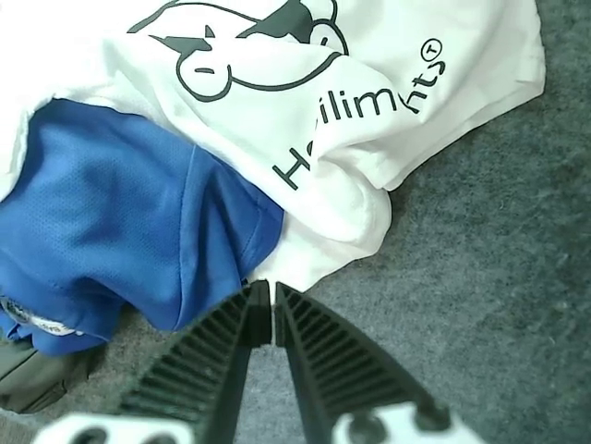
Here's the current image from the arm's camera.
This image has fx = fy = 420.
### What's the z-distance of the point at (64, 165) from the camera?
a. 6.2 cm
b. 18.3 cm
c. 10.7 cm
b.

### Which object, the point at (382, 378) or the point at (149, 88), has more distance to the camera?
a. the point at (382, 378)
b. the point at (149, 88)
b.

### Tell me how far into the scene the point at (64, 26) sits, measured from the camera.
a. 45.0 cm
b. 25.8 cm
b.

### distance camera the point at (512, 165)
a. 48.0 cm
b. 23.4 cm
b.

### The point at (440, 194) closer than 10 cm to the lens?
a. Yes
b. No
b.

